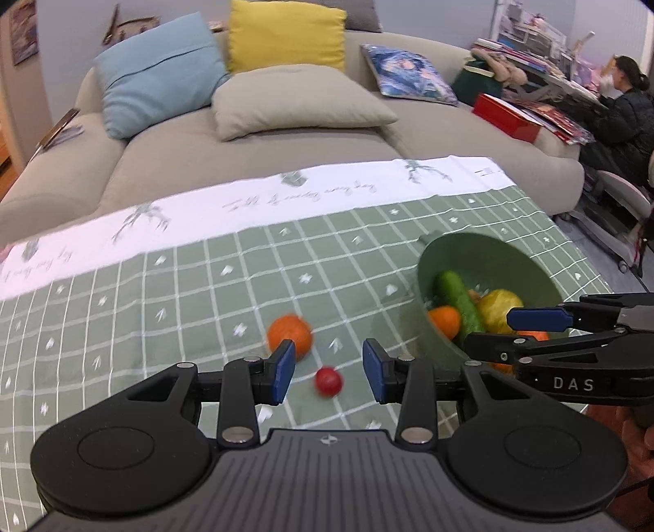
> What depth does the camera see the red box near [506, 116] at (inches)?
34.7in
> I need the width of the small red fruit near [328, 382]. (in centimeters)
3.1cm
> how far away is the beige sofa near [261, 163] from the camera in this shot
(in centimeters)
59.1cm
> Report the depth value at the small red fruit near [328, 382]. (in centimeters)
27.7cm
